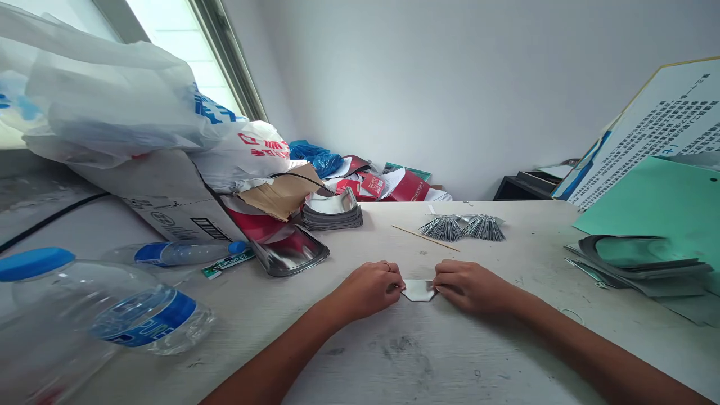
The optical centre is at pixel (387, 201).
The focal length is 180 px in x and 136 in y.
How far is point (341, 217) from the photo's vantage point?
0.46 metres

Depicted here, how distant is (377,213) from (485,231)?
30.5 centimetres

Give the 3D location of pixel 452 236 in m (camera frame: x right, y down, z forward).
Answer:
(0.162, 0.118, 0.446)

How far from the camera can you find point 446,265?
0.30 metres

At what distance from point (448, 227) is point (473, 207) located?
21.3cm

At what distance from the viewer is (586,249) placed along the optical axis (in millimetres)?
392

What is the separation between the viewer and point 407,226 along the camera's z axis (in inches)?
19.37

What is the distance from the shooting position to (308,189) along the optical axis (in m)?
0.54

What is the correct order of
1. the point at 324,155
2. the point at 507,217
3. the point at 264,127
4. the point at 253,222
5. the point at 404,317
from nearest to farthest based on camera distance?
the point at 404,317
the point at 253,222
the point at 264,127
the point at 507,217
the point at 324,155

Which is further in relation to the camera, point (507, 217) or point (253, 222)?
point (507, 217)

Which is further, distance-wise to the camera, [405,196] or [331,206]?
[405,196]

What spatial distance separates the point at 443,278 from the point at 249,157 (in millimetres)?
480

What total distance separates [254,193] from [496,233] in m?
0.57

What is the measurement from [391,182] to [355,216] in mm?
629

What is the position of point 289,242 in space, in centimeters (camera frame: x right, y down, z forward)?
(-22.1, 12.4, 40.0)

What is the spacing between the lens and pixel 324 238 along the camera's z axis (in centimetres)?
45.4

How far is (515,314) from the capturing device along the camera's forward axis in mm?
232

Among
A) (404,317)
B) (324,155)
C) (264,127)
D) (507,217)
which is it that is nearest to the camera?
(404,317)

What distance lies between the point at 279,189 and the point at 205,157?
143 millimetres

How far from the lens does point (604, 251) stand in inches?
14.52

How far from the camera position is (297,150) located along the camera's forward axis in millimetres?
902

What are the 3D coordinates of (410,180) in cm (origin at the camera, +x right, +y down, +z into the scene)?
(13.1, -15.8, 104.7)

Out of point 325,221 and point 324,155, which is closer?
point 325,221
